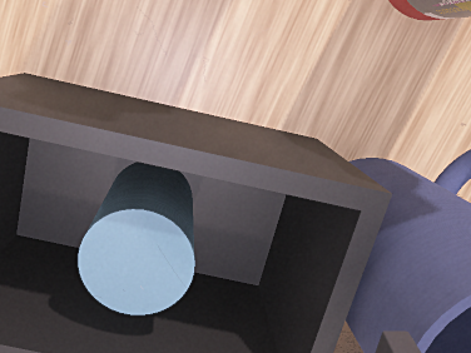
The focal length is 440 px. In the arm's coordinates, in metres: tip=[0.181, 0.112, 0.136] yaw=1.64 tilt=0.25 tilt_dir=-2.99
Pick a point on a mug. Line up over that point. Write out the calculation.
Mug: at (467, 262)
Where the gripper would land: (179, 253)
Error right in the picture ≈ 0.078 m
Error up in the picture ≈ 0.015 m (measured parallel to the ground, though from here the point appears below the landing spot)
Picture right, in the arm's axes = (cos(yaw), sin(yaw)) = (cos(1.64), sin(1.64)) = (-0.069, 0.998)
Picture up, in the arm's axes = (-sin(yaw), cos(yaw)) = (-0.998, -0.069)
Move = error right × picture right + error up × picture up = 0.078 × (-0.069, 0.998) + 0.015 × (-0.998, -0.069) = (-0.020, 0.077) m
Target = tip + move = (0.181, 0.112) + (-0.020, 0.077) = (0.161, 0.189) m
Distance to move = √((-0.020)² + 0.077²) = 0.080 m
Already lined up (within 0.02 m)? 0.080 ≥ 0.02, so no
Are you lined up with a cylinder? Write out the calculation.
Cylinder: at (140, 242)
Where the gripper would land: (179, 253)
Error right in the picture ≈ -0.014 m
Error up in the picture ≈ 0.004 m
Picture right, in the arm's axes = (cos(yaw), sin(yaw)) = (cos(1.64), sin(1.64)) = (-0.069, 0.998)
Picture up, in the arm's axes = (-sin(yaw), cos(yaw)) = (-0.998, -0.069)
Move = error right × picture right + error up × picture up = -0.014 × (-0.069, 0.998) + 0.004 × (-0.998, -0.069) = (-0.003, -0.014) m
Target = tip + move = (0.181, 0.112) + (-0.003, -0.014) = (0.178, 0.098) m
Distance to move = √((-0.003)² + (-0.014)²) = 0.014 m
Lined up (within 0.02 m)? 0.014 < 0.02, so yes
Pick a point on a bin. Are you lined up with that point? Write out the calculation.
Bin: at (48, 197)
Where the gripper would land: (179, 253)
Error right in the picture ≈ -0.066 m
Error up in the picture ≈ -0.003 m
Picture right, in the arm's axes = (cos(yaw), sin(yaw)) = (cos(1.64), sin(1.64)) = (-0.069, 0.998)
Picture up, in the arm's axes = (-sin(yaw), cos(yaw)) = (-0.998, -0.069)
Move = error right × picture right + error up × picture up = -0.066 × (-0.069, 0.998) + (-0.003) × (-0.998, -0.069) = (0.008, -0.066) m
Target = tip + move = (0.181, 0.112) + (0.008, -0.066) = (0.189, 0.046) m
Distance to move = √(0.008² + (-0.066)²) = 0.066 m
Lined up (within 0.02 m)? 0.066 ≥ 0.02, so no
